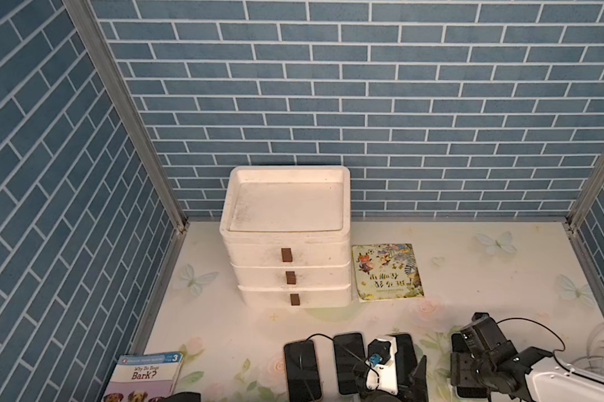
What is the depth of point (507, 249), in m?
1.175
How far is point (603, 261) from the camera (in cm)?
114.5
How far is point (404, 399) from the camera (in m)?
0.680
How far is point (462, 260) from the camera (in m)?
1.147
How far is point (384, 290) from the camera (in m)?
1.064
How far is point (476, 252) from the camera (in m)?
1.168
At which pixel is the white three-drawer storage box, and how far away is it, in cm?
(285, 231), 86.4 cm
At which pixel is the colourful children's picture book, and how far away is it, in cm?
(385, 271), 111.2 cm
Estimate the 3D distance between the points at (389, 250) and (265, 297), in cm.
36.5
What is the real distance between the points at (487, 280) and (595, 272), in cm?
33.5
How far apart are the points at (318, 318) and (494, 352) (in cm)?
45.3
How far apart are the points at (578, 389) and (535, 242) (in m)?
0.705
